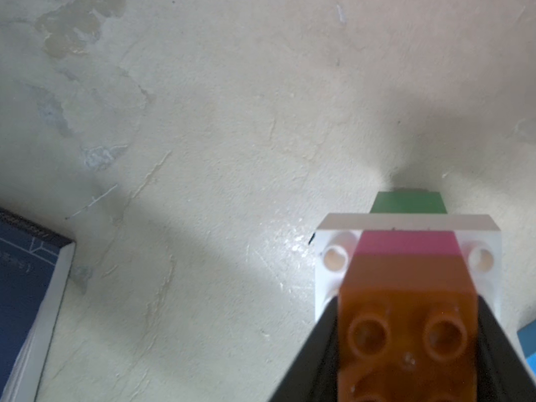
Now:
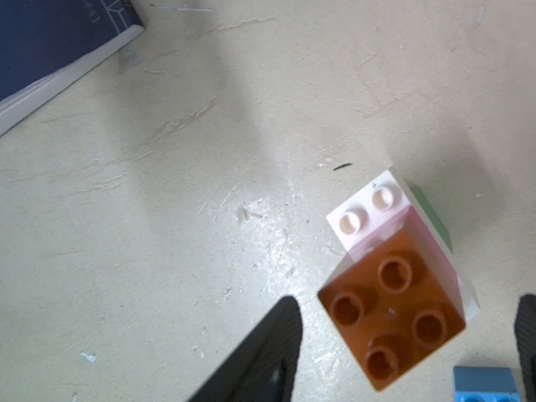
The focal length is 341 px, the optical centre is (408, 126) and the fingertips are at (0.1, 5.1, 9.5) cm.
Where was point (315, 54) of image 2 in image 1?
[225, 157]
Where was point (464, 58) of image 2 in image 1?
[352, 63]
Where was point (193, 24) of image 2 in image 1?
[110, 209]
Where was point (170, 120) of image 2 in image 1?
[150, 301]
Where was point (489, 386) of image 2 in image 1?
out of view
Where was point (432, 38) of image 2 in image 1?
[313, 67]
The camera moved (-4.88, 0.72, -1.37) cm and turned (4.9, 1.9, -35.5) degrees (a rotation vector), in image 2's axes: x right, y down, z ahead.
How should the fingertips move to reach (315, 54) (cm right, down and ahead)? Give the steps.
Match in image 1: (225, 157)
Lens distortion: small
Corrected for the turn = (225, 157) rotated by (-4.9, -1.9, 35.5) degrees = (219, 68)
Shift in x = 219 - 315 = -96 px
Pixels from centre = 219 - 408 = -189 px
Depth = (focal length × move right - pixels from centre × move ahead) / shift = (341 × (-4.88) - (-189) × (-1.37)) / (-96) = (-1664.08 - 258.93) / (-96) = -1923.01 / (-96) = 20.0 cm
Right of the camera ≈ -5.5 cm
Down from the camera ≈ -4.0 cm
Offset = (right, down, depth) - fingertips = (-5.5, -4.0, 20.0) - (0.1, 5.1, 9.5) = (-5.6, -9.1, 10.5) cm
Between the fingers? no
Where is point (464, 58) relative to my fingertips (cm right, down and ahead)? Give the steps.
Match in image 1: (352, 63)
Lens distortion: small
Corrected for the turn = (352, 63) rotated by (-4.9, -1.9, 35.5) degrees = (380, 67)
Shift in x = 380 - 464 = -84 px
Pixels from centre = 380 - 408 = -28 px
Depth = (focal length × move right - pixels from centre × move ahead) / shift = (341 × (-4.88) - (-28) × (-1.37)) / (-84) = (-1664.08 - 38.36) / (-84) = -1702.44 / (-84) = 20.3 cm
Right of the camera ≈ 3.4 cm
Down from the camera ≈ -3.8 cm
Offset = (right, down, depth) - fingertips = (3.4, -3.8, 20.3) - (0.1, 5.1, 9.5) = (3.3, -8.9, 10.8) cm
Between the fingers? no
